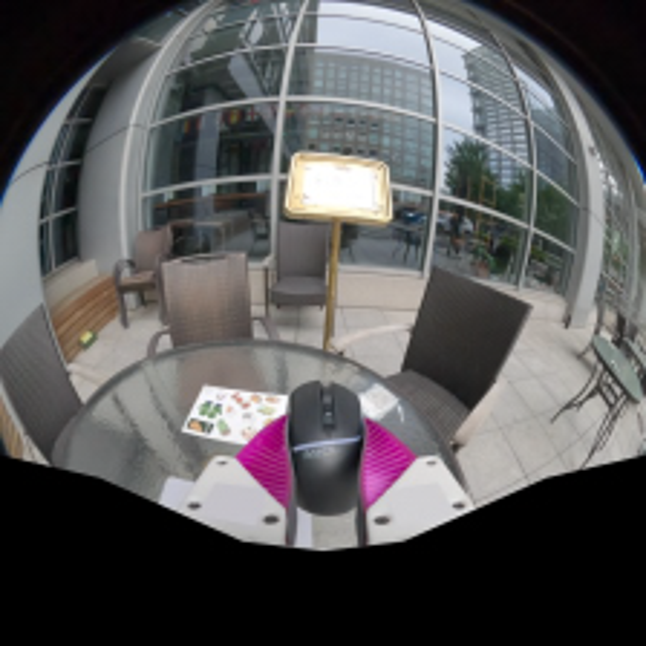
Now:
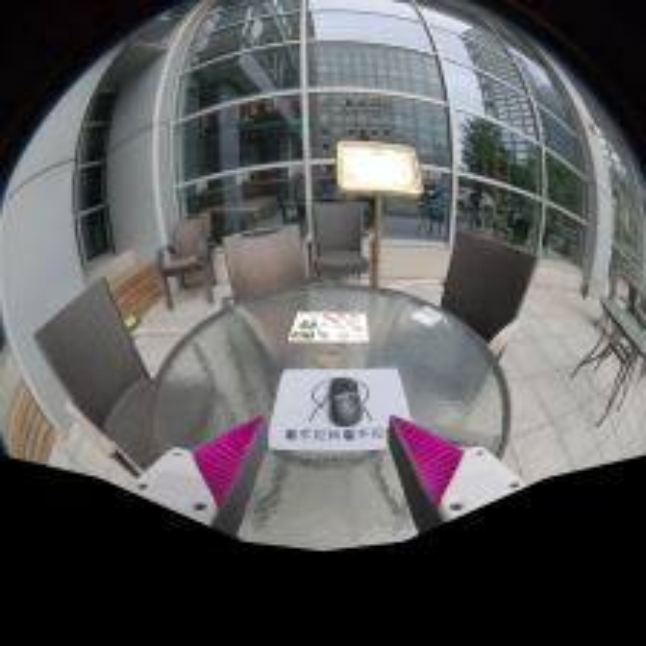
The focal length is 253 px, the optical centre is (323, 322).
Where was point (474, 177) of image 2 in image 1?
[456, 201]
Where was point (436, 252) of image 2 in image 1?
[409, 281]
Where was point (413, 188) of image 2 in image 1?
[380, 214]
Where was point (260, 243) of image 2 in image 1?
[202, 271]
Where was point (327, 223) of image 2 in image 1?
[289, 246]
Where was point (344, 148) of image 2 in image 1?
[300, 161]
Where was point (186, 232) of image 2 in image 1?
[145, 245]
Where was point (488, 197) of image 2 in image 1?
[470, 222]
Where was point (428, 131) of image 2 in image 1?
[414, 151]
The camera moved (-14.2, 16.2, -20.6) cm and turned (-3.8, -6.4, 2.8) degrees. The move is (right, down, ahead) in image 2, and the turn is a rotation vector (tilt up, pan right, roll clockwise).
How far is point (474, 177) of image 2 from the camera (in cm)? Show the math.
Match in image 1: (456, 201)
Lens distortion: too large to triangulate
Estimated depth ~ 240.8 cm
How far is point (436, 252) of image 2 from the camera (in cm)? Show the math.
Match in image 1: (409, 281)
Lens distortion: too large to triangulate
Estimated depth ~ 296.4 cm
